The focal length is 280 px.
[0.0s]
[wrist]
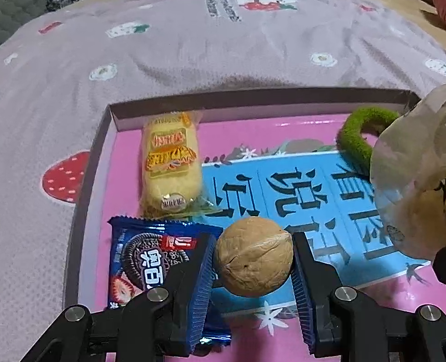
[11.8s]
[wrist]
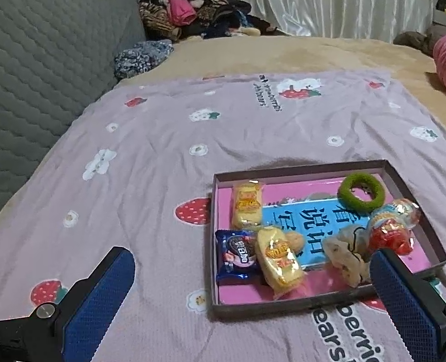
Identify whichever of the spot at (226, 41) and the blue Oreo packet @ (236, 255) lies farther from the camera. The spot at (226, 41)
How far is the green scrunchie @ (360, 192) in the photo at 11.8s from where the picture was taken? About 42.3 cm
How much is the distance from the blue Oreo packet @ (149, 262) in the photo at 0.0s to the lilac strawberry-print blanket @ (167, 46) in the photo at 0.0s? About 29.4 cm
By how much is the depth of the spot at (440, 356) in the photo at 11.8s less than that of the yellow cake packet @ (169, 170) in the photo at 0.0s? 13.3 cm
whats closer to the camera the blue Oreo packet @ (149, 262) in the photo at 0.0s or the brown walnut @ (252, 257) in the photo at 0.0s The brown walnut
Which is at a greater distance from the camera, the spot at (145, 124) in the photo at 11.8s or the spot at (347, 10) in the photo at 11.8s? The spot at (347, 10) in the photo at 11.8s
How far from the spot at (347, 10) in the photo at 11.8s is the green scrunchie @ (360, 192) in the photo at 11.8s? About 247.8 cm
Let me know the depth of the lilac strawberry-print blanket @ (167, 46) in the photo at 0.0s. About 33.8 cm
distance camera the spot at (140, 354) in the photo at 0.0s About 5.9 cm
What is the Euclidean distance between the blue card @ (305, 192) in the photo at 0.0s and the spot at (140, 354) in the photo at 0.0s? About 16.3 cm
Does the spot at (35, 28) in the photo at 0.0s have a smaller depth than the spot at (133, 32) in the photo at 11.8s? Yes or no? Yes
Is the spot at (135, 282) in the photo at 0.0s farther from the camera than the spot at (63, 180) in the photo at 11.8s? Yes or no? No
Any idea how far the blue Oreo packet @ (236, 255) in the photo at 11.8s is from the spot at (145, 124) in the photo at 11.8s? About 42.8 cm
